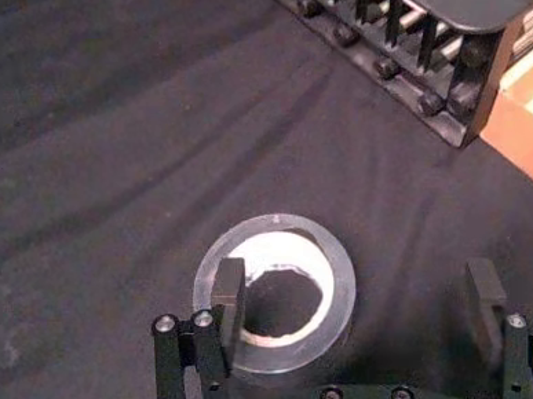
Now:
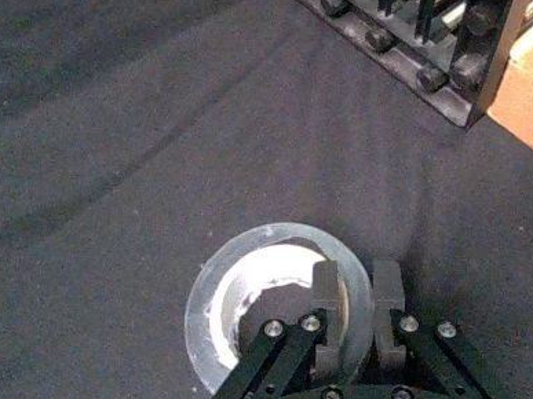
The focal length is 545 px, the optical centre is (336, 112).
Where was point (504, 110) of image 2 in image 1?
[495, 133]
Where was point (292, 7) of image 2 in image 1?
[307, 36]
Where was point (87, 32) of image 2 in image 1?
[123, 54]
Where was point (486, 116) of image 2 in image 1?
[479, 138]
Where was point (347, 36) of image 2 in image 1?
[356, 64]
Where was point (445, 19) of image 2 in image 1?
[444, 51]
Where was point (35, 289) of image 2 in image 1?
[78, 279]
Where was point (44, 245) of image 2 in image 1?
[86, 241]
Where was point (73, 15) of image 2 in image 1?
[110, 39]
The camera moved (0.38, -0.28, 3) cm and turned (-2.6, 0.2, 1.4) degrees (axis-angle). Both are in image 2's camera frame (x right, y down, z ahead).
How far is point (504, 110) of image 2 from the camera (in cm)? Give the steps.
Same point in image 1: (495, 133)
Lens distortion: small
With the camera's turn undone = (495, 133) rotated by (2.6, -0.2, -1.4) degrees = (493, 104)
Shift in x = 493 − 504 = -11 px
Pixels from centre = 493 − 336 = 157 px
Depth = (focal length × move right − pixels from centre × move ahead) ÷ shift = (545 × 0.38 − 157 × 3) ÷ (-11) = (207.1 − 471) ÷ (-11) = -263.9 ÷ (-11) = 24.0 cm
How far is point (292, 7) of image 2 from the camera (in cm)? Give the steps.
Same point in image 1: (307, 36)
Lens distortion: small
With the camera's turn undone = (307, 36) rotated by (2.6, -0.2, -1.4) degrees = (303, 11)
Shift in x = 303 − 292 = 11 px
Pixels from centre = 303 − 336 = -33 px
Depth = (focal length × move right − pixels from centre × move ahead) ÷ shift = (545 × 0.38 − (-33) × 3) ÷ 11 = (207.1 − (-99)) ÷ 11 = 306.1 ÷ 11 = 27.8 cm
